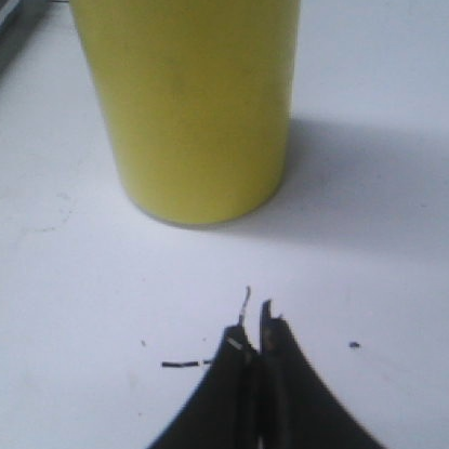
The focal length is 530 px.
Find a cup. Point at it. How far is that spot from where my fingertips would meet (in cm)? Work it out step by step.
Where the fingertips would meet: pixel (261, 365), depth ≈ 11.7 cm
Cup: pixel (189, 50), depth ≈ 12.6 cm
Forward = object depth - fingertip depth = 12.6 - 11.7 = 0.9 cm
Right of the fingertips ≈ -1.7 cm
Down from the fingertips ≈ -7.2 cm
Straight-line distance = sqrt(forward^2 + right^2 + down^2) = sqrt(0.9^2 + (-1.7)^2 + (-7.2)^2) = 7.5 cm
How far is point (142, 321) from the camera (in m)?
0.162
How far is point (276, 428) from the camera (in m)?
0.077
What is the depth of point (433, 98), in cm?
23.4
